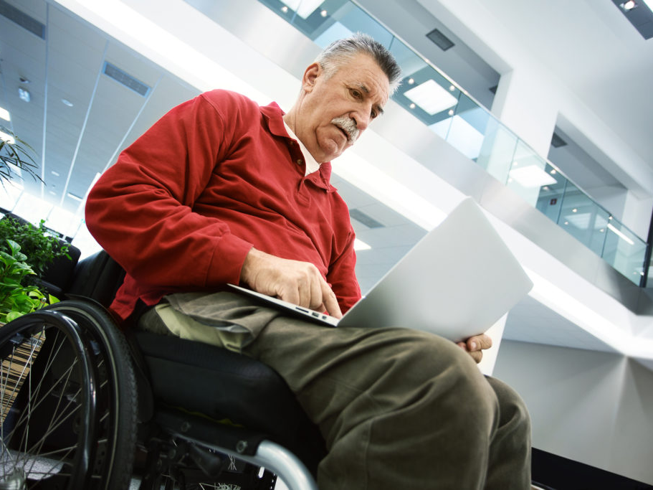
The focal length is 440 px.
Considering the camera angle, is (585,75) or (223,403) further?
(585,75)

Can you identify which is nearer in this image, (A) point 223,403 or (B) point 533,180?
(A) point 223,403

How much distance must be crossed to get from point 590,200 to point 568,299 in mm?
1482

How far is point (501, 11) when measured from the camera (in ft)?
21.2

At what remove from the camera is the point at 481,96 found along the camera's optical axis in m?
8.05

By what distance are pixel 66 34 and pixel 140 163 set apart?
4253 millimetres

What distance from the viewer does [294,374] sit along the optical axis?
0.57 meters

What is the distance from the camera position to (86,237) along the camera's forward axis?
10.8 meters

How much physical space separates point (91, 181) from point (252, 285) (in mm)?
9929

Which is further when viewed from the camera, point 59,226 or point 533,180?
point 59,226

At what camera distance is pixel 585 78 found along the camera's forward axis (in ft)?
23.6

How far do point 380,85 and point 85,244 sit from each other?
10.5 m

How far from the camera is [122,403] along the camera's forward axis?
1.80 ft

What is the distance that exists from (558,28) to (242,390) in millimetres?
7613

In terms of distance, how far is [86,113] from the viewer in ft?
18.4

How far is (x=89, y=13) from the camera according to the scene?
11.7ft

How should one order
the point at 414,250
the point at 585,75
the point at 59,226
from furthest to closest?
the point at 59,226 > the point at 585,75 > the point at 414,250

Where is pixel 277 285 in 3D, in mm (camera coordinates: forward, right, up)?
(705, -80, -66)

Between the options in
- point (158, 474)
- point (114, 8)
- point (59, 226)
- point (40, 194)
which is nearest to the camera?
point (158, 474)

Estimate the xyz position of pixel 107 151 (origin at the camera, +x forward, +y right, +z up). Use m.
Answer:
(6.77, -3.42, 1.46)

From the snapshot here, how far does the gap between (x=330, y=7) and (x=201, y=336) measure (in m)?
4.16

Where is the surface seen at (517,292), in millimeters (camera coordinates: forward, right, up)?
(659, 280, -70)

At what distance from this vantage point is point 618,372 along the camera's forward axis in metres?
7.35
